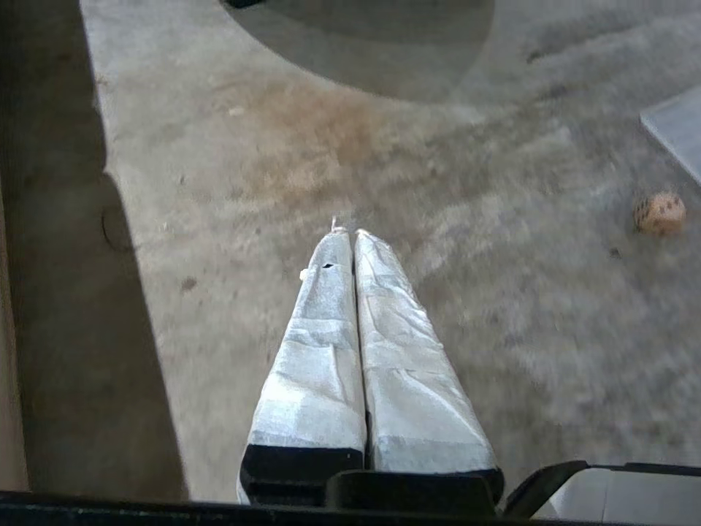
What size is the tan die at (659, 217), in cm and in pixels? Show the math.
Real span ≈ 6.7 cm
Endpoints: (654, 193), (664, 234)
Span in the image = √((664 − 654)² + (234 − 193)²) = 42 px
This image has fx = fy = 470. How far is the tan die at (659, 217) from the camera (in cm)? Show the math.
Depth = focal length × real span ÷ span in the image = 470 × 6.7 ÷ 42 = 75.0 cm
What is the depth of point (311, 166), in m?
0.828
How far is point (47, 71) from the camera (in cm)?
93.1
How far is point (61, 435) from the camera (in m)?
0.660
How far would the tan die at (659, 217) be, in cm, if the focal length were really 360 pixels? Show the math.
Depth = focal length × real span ÷ span in the image = 360 × 6.7 ÷ 42 = 57.4 cm
